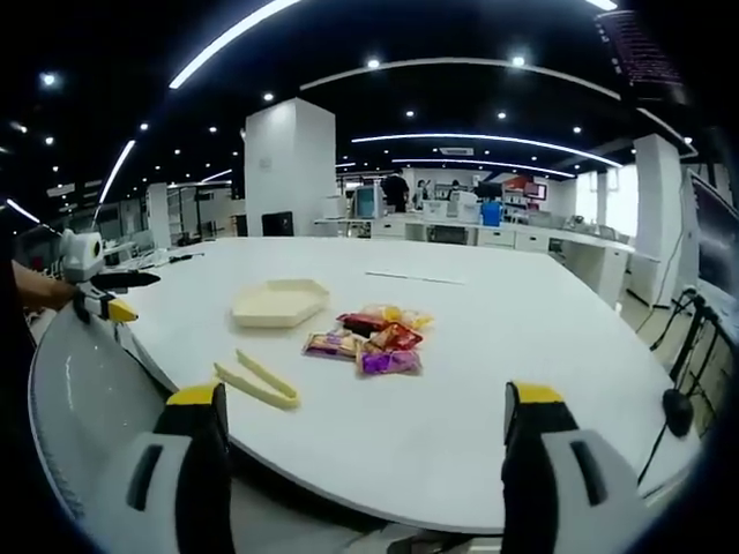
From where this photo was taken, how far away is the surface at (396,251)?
Around 101.5 centimeters.
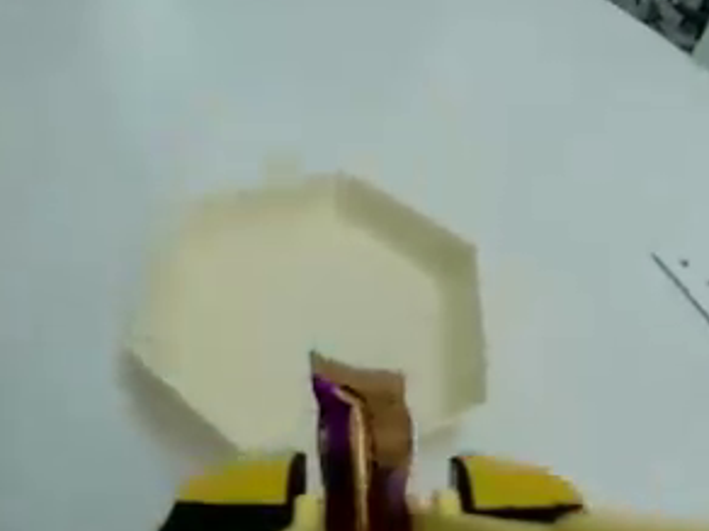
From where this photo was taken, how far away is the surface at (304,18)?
Around 59.6 centimeters.
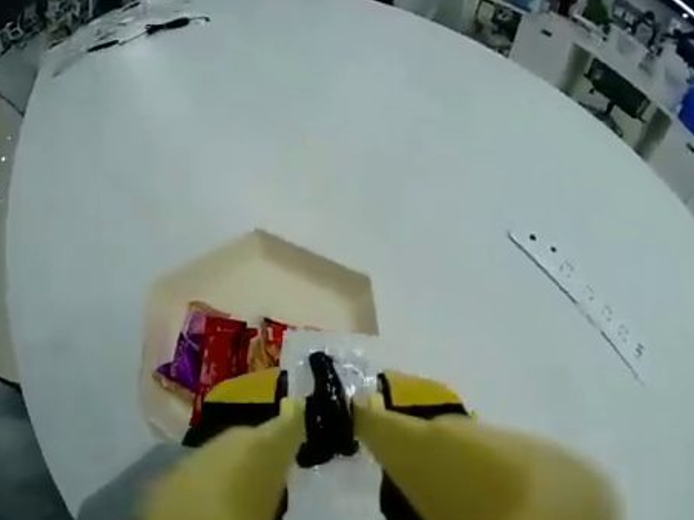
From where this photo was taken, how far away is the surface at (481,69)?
Around 61.5 centimeters.
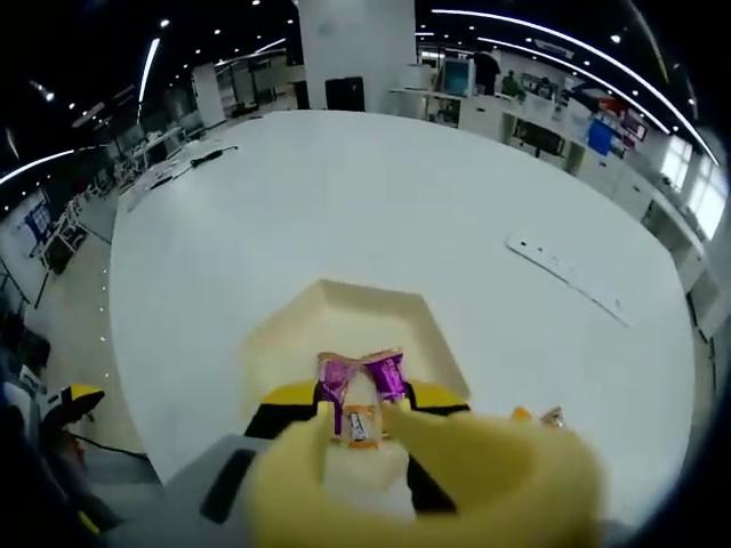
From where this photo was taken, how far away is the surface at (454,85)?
Around 152.9 centimeters.
